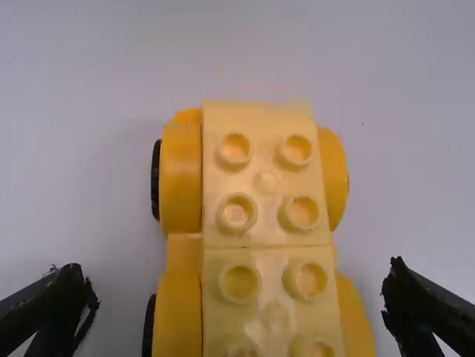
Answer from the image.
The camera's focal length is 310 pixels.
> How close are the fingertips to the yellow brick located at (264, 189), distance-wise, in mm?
34 mm
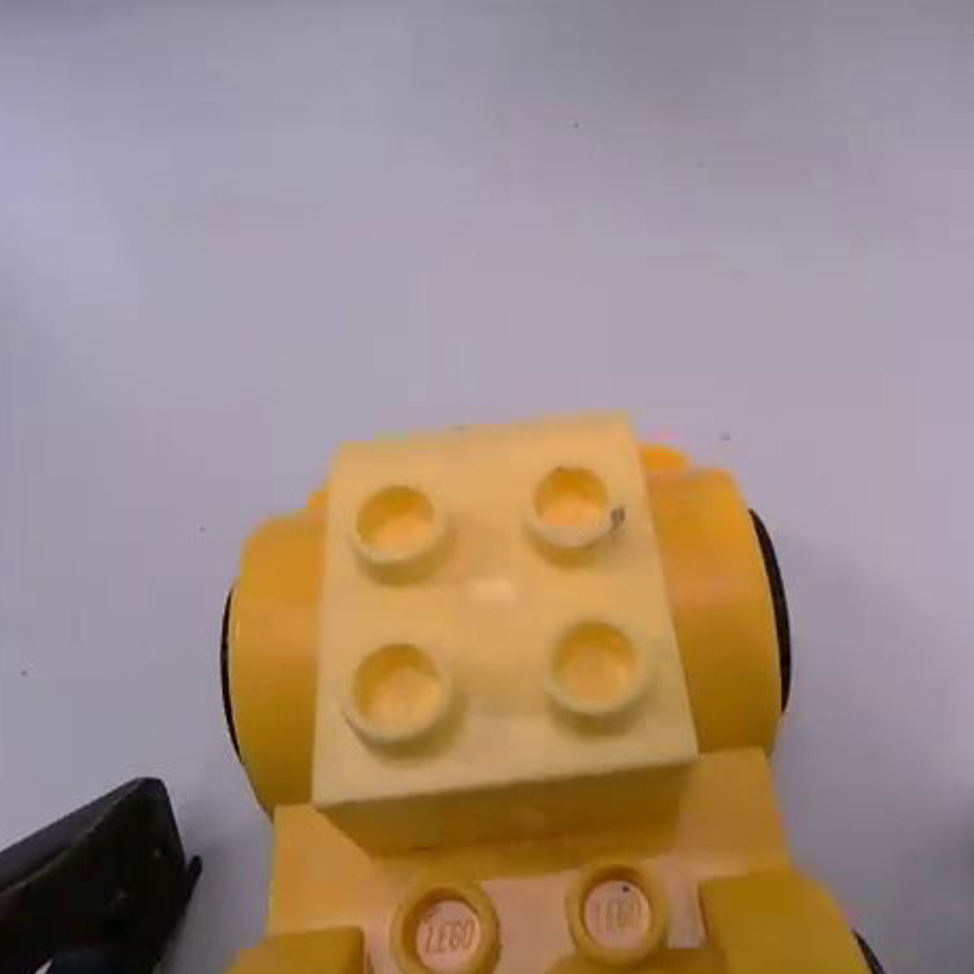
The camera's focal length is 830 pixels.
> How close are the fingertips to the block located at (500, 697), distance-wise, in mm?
33 mm
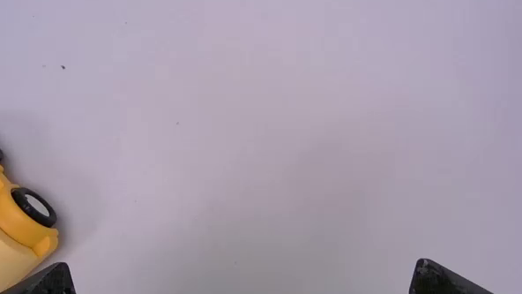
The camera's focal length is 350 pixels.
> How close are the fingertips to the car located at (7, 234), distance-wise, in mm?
133 mm
